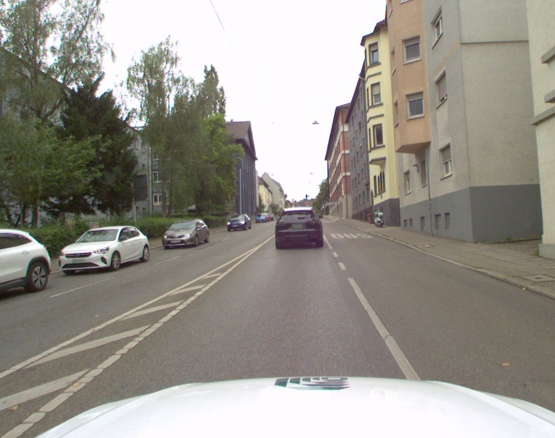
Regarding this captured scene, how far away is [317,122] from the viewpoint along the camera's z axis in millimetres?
32908

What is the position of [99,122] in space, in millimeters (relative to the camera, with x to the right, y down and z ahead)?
(-10184, -5506, 26308)

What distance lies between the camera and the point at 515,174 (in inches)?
642

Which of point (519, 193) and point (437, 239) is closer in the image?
point (519, 193)

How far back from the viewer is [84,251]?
14.0 m

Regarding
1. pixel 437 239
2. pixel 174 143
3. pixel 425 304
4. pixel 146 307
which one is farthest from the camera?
pixel 174 143

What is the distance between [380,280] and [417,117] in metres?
14.0

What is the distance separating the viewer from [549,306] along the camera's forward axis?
6809mm

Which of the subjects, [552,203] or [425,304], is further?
[552,203]

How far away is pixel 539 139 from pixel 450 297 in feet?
21.3

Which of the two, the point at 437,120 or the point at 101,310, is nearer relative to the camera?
the point at 101,310

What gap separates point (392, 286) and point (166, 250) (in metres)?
16.6

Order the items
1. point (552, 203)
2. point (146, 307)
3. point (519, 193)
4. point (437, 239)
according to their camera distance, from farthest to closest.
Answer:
point (437, 239), point (519, 193), point (552, 203), point (146, 307)

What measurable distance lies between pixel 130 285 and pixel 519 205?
1382cm

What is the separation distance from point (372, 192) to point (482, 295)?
35300 mm

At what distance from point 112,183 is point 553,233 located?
872 inches

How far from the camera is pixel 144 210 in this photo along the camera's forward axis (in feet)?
186

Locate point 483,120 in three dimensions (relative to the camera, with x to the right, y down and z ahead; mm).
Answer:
(7878, -3710, 16477)

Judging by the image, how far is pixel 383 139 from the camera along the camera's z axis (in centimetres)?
3430

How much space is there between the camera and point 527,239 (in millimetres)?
15987

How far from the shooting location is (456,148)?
1766cm

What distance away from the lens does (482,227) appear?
1634 centimetres

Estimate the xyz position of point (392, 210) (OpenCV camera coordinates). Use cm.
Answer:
(877, -66, 3334)
